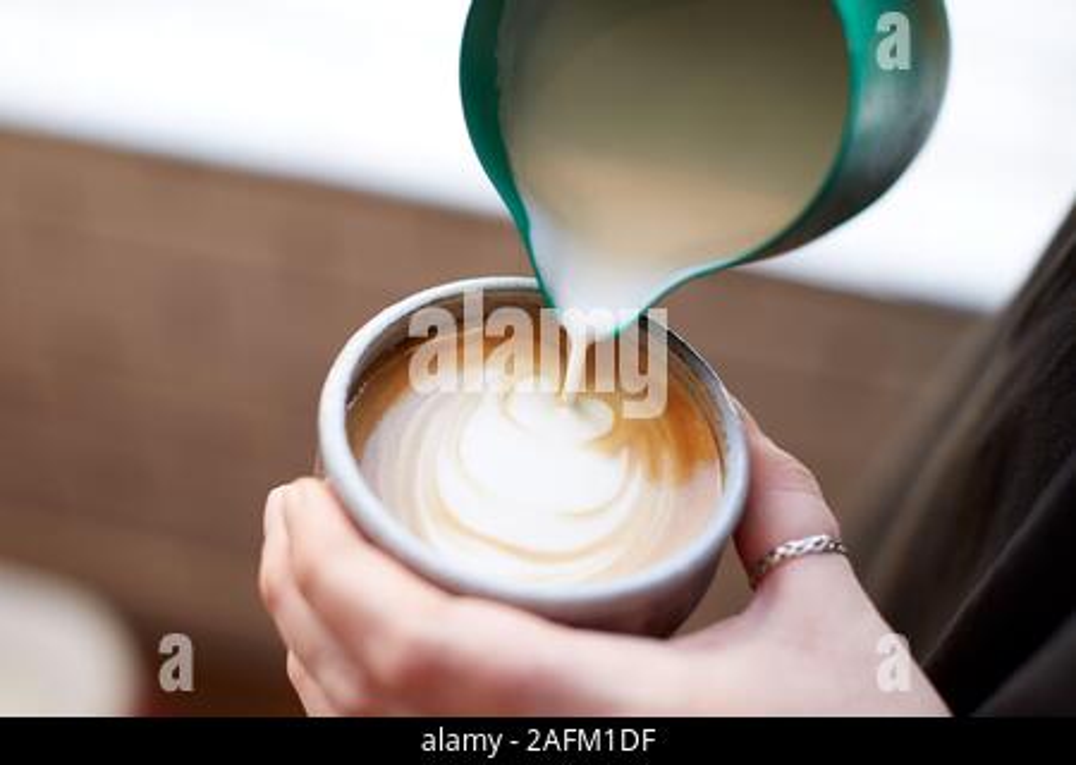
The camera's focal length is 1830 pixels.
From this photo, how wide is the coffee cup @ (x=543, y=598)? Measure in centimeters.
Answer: Roughly 9.0 cm.
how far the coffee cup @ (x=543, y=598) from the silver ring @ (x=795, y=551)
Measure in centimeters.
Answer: ~6.2 cm
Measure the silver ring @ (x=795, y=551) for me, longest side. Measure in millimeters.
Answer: My estimate is 21 mm.
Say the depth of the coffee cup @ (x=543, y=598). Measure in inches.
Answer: Somewhere near 14.4 in.
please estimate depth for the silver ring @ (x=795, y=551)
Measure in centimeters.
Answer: Maybe 39.6 cm.
